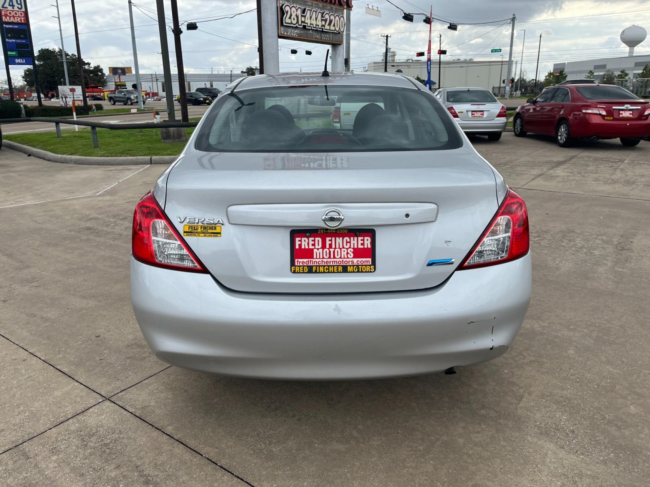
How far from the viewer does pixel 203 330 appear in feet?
7.22

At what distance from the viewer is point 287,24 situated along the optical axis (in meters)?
16.4

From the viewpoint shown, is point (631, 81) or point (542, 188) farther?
point (631, 81)

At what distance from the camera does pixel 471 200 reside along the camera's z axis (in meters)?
2.22

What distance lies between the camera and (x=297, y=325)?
2127 millimetres

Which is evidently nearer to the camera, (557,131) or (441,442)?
(441,442)

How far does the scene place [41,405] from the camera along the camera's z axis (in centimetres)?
276

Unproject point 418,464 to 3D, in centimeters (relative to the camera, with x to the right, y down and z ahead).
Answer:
(40, 95, 231)

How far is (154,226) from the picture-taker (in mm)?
2295

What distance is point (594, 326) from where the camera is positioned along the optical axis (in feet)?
11.8

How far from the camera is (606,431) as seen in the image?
8.19 ft

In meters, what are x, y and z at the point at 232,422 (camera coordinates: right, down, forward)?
(-0.45, 0.88, 2.63)

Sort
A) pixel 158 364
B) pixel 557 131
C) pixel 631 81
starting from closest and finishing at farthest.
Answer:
pixel 158 364, pixel 557 131, pixel 631 81

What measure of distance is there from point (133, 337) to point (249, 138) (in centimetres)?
161

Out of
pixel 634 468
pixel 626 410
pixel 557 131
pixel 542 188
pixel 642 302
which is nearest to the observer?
pixel 634 468

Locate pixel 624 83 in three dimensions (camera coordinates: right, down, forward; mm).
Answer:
(22894, -12246, 40906)

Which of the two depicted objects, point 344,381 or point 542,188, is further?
point 542,188

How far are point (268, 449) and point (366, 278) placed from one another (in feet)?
3.05

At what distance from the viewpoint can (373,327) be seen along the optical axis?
7.02ft

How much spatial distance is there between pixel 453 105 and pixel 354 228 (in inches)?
518

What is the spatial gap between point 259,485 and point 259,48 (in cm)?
1979

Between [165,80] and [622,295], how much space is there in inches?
646

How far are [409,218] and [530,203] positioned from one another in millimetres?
5664
